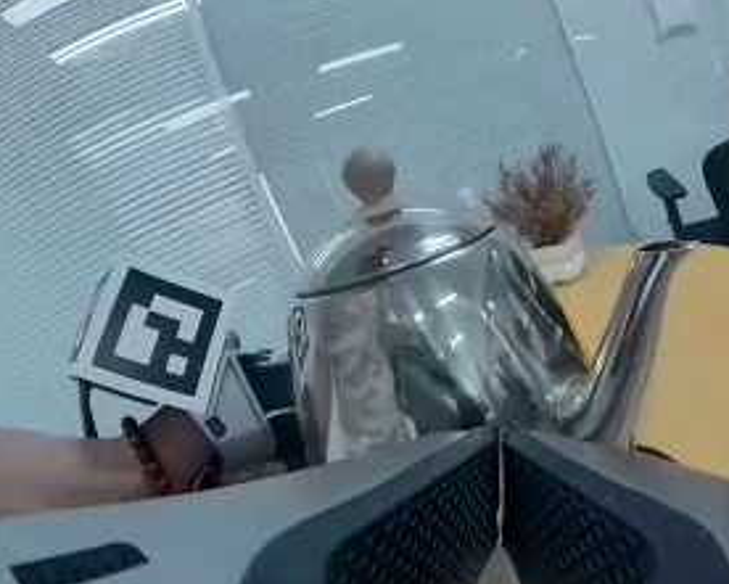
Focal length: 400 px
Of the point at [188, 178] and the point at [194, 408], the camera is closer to the point at [194, 408].
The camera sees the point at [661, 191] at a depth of 95 cm.
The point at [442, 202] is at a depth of 109 cm.
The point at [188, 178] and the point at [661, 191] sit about 133 cm from each other.
